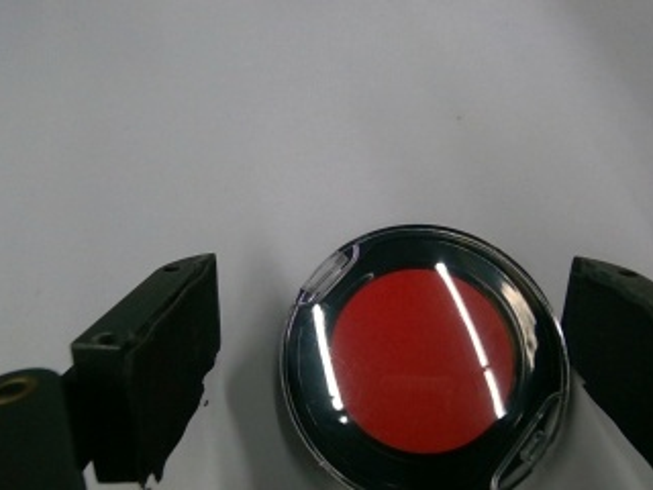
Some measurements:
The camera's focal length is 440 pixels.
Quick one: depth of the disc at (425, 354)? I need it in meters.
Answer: 0.098
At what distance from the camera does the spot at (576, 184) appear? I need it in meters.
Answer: 0.117
